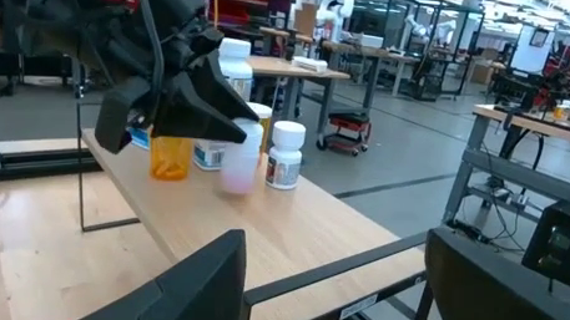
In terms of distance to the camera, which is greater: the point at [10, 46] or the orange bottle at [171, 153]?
Of the pair the point at [10, 46] and the orange bottle at [171, 153], the one farther out is the point at [10, 46].
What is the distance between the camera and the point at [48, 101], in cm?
As far as I can tell, the point at [48, 101] is 355 cm from the camera.
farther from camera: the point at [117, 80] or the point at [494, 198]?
Between the point at [494, 198] and the point at [117, 80], the one that lies farther from the camera is the point at [494, 198].
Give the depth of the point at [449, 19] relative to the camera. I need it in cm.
The point at [449, 19] appears at a camera distance of 536 cm.
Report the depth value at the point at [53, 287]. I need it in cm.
Relative to the camera, the point at [53, 287] sits at a depth of 44 cm.
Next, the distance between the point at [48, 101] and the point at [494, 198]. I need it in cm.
The point at [494, 198] lies at a distance from the point at [48, 101] of about 366 cm.
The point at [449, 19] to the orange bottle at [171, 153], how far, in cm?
The Euclidean distance from the point at [449, 19] to the orange bottle at [171, 153] measures 578 cm.
